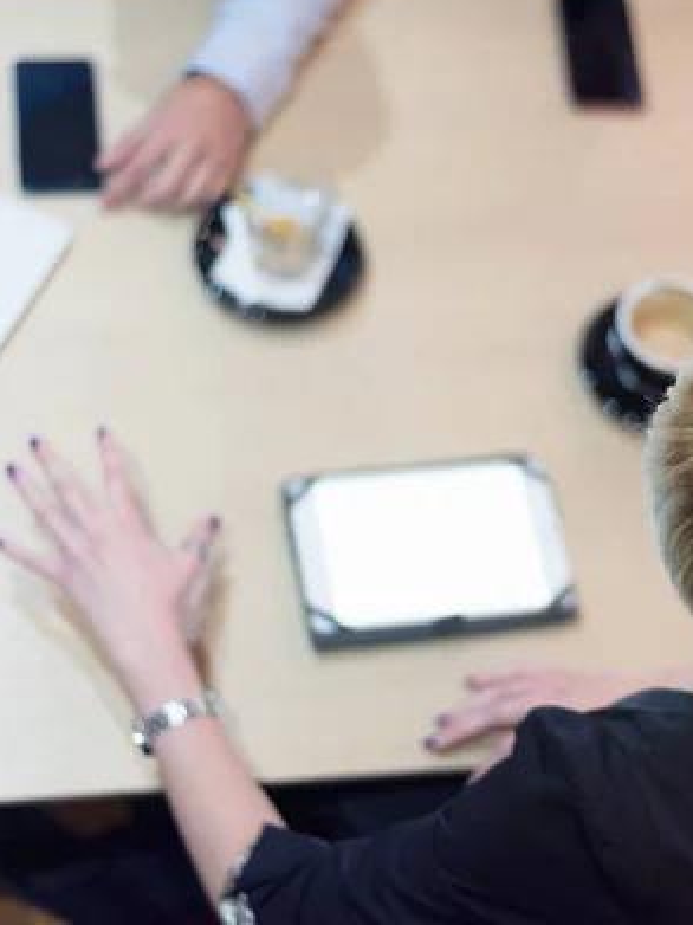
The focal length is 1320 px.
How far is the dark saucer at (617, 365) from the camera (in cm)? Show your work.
Opposite edges: (586, 323), (651, 415)
Real size ≈ 8.7 cm
Size in the image = √((651 − 586)² + (415 − 323)²) = 113 px
Depth = focal length × real size ÷ size in the image = 1320 × 8.7 ÷ 113 = 101.6 cm
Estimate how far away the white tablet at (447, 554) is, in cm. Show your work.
Opposite edges: (292, 563), (563, 533)
Real size ≈ 19.8 cm
Size in the image = √((563 − 292)² + (563 − 533)²) = 273 px
Depth = focal length × real size ÷ size in the image = 1320 × 19.8 ÷ 273 = 95.7 cm
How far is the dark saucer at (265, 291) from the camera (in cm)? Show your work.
Opposite edges: (193, 261), (366, 261)
Real size ≈ 13.6 cm
Size in the image = 366 − 193 = 173 px
Depth = focal length × real size ÷ size in the image = 1320 × 13.6 ÷ 173 = 103.8 cm
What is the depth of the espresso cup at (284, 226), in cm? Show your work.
Opposite edges: (284, 179), (284, 277)
Real size ≈ 7.8 cm
Size in the image = 277 − 179 = 98 px
Depth = focal length × real size ÷ size in the image = 1320 × 7.8 ÷ 98 = 105.1 cm
